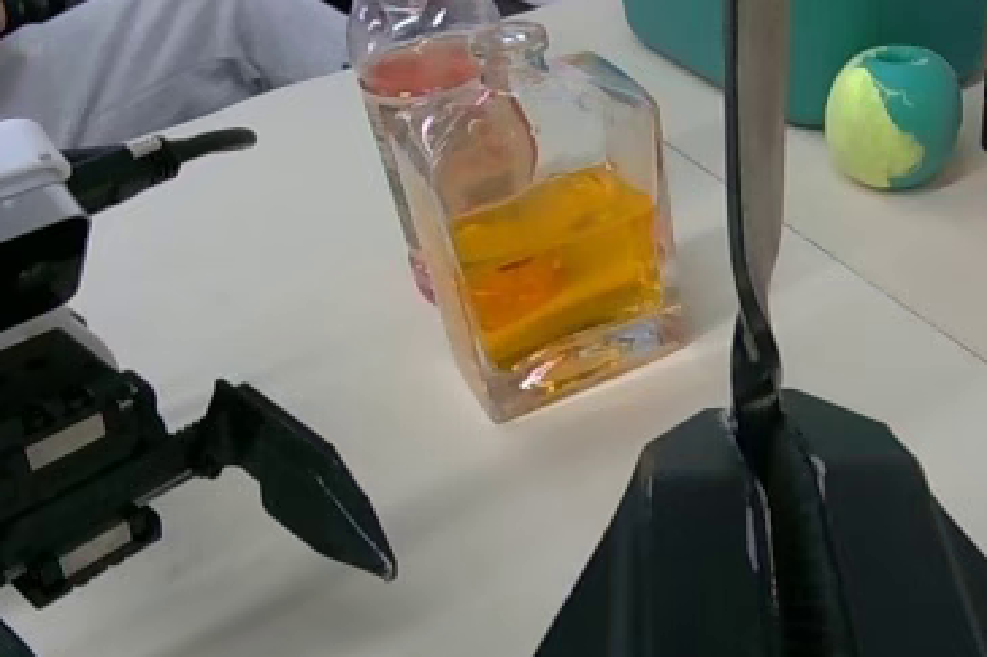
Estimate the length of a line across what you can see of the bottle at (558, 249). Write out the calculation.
Physical size ≈ 13.8 cm
Opposite edges: (496, 28), (596, 381)
Size in the image = √((596 - 496)² + (381 - 28)²) = 367 px
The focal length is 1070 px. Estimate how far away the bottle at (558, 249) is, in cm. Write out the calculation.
Depth = focal length · physical size / size in the image = 1070 · 13.8 / 367 = 40.2 cm
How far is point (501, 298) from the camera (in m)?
0.387
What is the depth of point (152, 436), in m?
0.272
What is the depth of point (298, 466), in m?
0.268
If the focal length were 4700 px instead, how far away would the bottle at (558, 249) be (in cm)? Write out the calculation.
Depth = focal length · physical size / size in the image = 4700 · 13.8 / 367 = 176.7 cm
